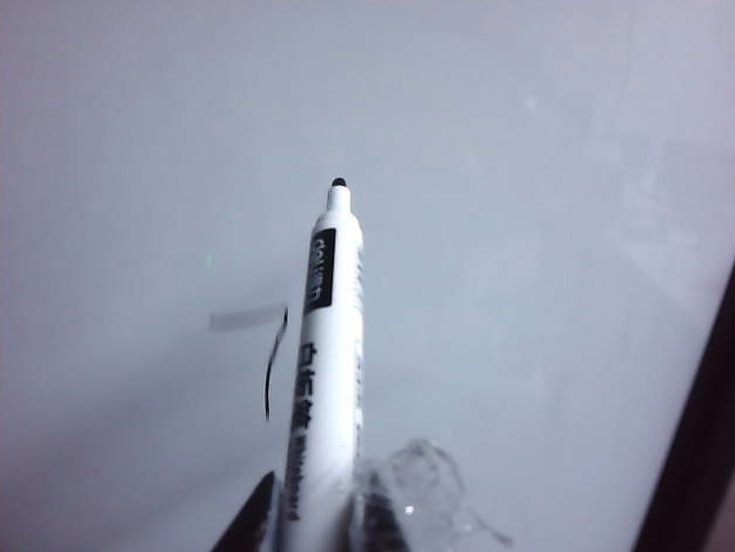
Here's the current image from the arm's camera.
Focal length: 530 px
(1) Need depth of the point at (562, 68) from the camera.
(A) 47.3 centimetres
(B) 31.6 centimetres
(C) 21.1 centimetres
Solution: (B)
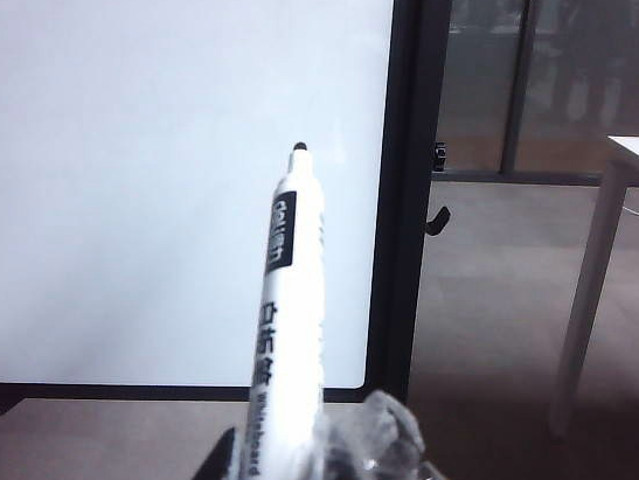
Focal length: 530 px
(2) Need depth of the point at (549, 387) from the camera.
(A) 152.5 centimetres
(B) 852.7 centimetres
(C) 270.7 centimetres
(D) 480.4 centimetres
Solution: (A)
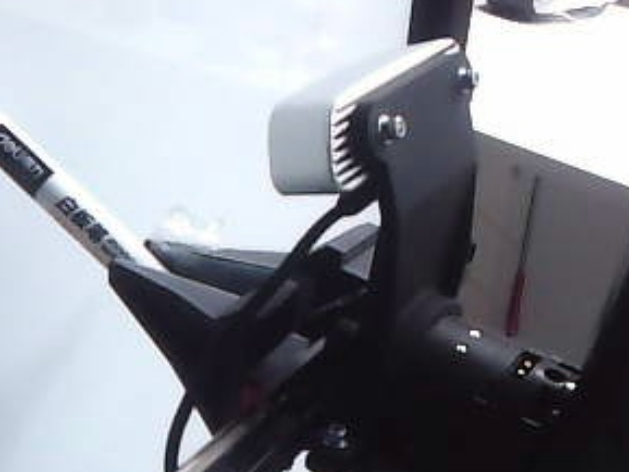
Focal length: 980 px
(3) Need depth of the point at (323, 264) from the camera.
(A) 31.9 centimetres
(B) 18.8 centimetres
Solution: (A)
